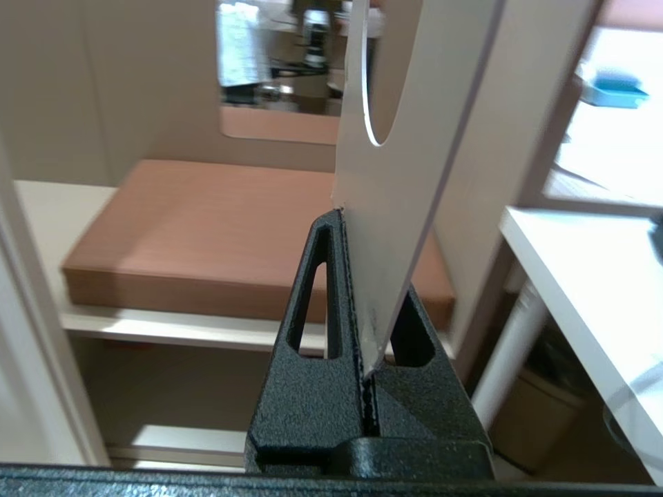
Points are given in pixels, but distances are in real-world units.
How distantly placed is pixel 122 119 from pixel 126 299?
0.504 meters

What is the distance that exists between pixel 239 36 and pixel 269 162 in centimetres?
29.7

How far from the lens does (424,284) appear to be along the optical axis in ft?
2.674

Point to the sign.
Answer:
(405, 159)

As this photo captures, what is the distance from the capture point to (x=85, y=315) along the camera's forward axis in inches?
30.49

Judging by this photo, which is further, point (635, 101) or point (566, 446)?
point (566, 446)

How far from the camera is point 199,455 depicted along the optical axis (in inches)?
39.14

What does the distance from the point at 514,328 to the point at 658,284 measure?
198mm

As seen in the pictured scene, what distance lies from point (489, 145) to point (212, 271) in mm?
504

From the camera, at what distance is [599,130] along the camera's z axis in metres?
0.853

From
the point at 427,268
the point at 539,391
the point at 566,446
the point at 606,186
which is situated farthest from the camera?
the point at 566,446

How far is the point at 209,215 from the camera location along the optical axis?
2.978 ft

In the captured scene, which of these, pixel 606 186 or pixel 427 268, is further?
pixel 427 268

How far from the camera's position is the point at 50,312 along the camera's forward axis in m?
0.632

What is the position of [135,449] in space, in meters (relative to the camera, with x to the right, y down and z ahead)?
(-0.445, 0.454, 0.975)

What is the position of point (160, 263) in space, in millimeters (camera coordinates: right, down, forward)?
(-304, 26, 771)

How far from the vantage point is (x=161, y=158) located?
1106 mm

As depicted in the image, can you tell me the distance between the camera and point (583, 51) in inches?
20.70
